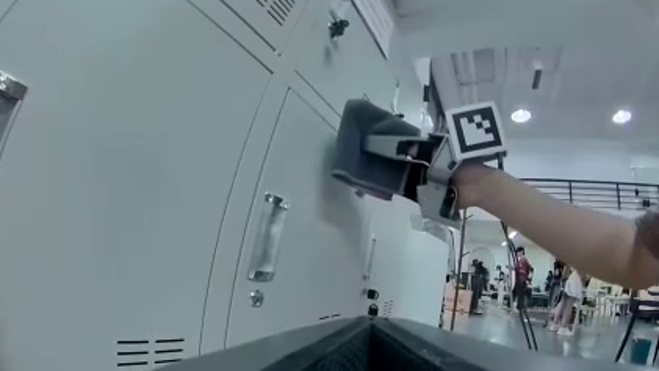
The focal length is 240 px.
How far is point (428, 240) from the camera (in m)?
0.876
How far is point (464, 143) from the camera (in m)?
0.266
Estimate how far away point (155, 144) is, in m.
0.163
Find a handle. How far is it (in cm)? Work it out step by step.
Location: (274, 207)
Edge pixels: (259, 280), (277, 196)
Size in pixels = √((277 − 259)² + (280 − 196)²) = 86 px
Actual size ≈ 10.9 cm
Distance = focal length × actual size / size in pixels = 240 × 10.9 / 86 = 30.4 cm
